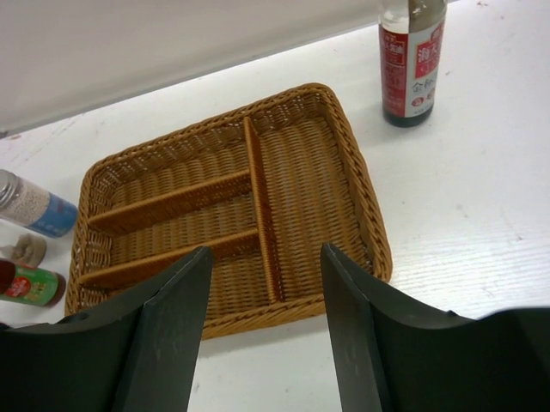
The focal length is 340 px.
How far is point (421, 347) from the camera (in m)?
0.048
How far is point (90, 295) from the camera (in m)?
0.450
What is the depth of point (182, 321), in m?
0.106
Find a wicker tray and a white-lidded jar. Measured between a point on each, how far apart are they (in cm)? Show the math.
Wicker tray: at (262, 182), depth ≈ 44.5 cm
White-lidded jar: at (29, 206), depth ≈ 45.1 cm
Offset across the image ≈ 31.7 cm
Depth offset = 45.1 − 44.5 = 0.6 cm
Total distance = √(offset across the image² + depth offset²) = √(31.7² + 0.6²) = 31.7 cm
